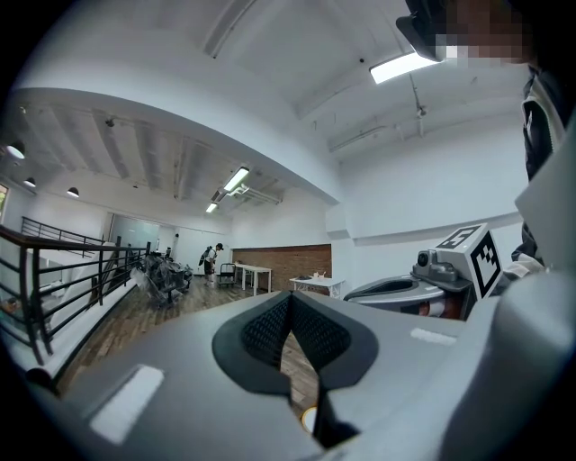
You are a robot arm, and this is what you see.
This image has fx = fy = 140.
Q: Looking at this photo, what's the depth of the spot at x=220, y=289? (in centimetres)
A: approx. 372.4 cm
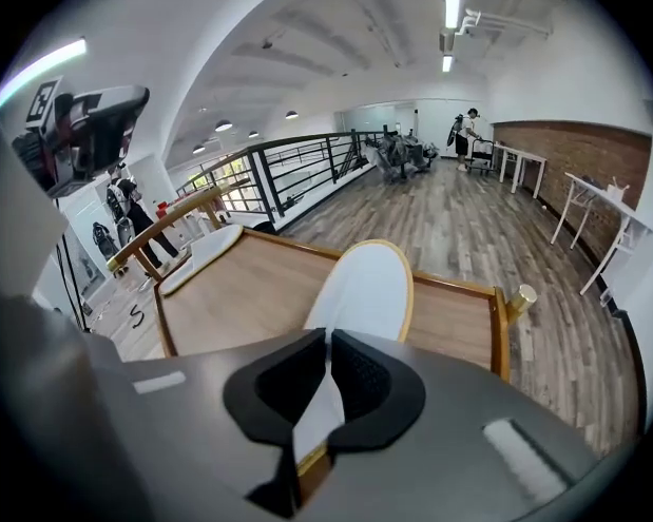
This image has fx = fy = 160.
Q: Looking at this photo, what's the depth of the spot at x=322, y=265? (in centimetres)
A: approx. 25.8 cm
